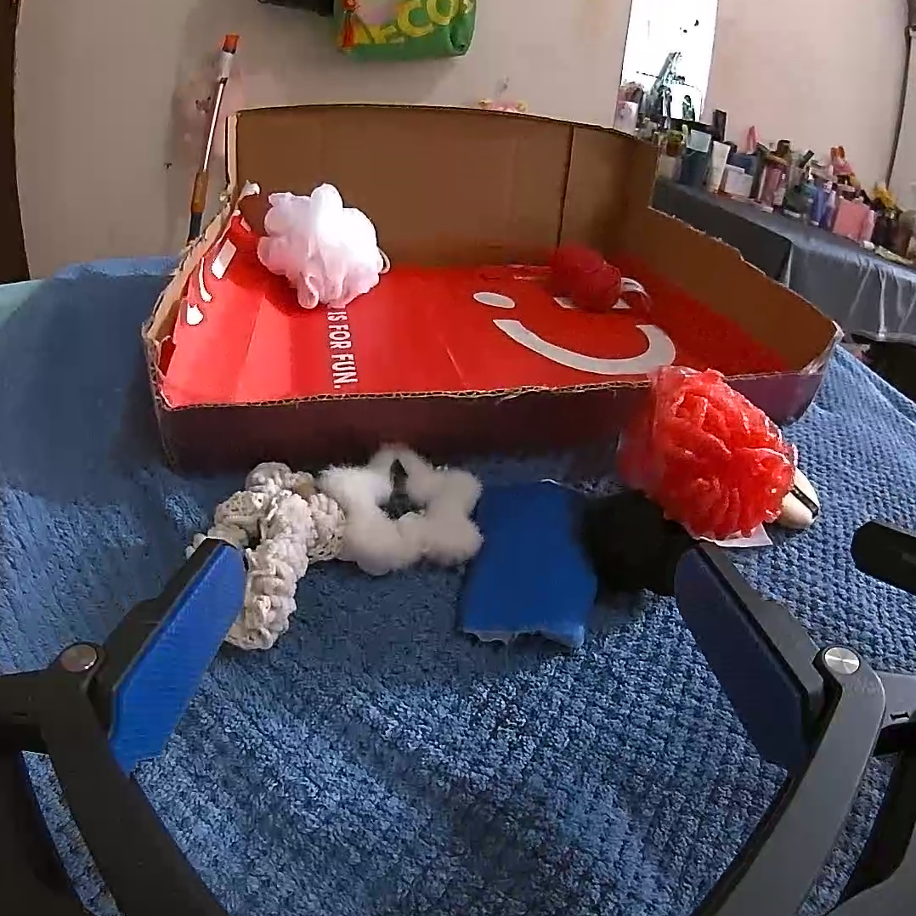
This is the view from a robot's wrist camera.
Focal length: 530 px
**Question:** Would shoving the white fluffy scrunchie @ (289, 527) rightward bring it closer to the middle of the picture?
1) yes 2) no
**Answer:** 1

**Question:** Suppose a calibration error shifted a marker from the white fluffy scrunchie to the red yarn ball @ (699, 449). In which direction is the shift, left or right?
1) left 2) right
**Answer:** 2

**Question:** After flipping this image so left swaps with right, is the red yarn ball on the right or left?
1) right 2) left
**Answer:** 2

